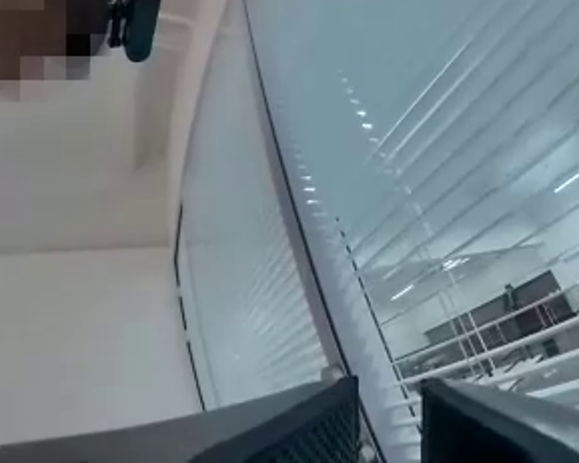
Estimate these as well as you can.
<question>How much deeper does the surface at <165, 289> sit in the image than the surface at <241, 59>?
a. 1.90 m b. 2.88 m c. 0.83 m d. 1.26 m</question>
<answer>d. 1.26 m</answer>
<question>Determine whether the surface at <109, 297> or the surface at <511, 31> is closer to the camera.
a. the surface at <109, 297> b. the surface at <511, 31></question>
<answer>b. the surface at <511, 31></answer>
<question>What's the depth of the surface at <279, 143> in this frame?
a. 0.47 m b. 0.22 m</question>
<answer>a. 0.47 m</answer>
